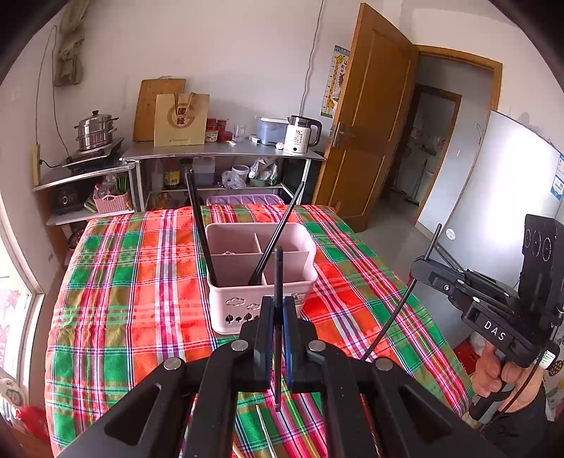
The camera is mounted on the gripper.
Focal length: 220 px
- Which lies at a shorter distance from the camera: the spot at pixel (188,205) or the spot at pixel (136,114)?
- The spot at pixel (136,114).
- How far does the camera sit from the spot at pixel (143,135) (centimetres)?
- 108.0 centimetres.
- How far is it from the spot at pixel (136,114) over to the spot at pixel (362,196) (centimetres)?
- 186.6 centimetres.
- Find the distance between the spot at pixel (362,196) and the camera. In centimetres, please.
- 175.6 centimetres.
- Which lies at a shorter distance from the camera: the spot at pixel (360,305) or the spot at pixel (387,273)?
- The spot at pixel (360,305).
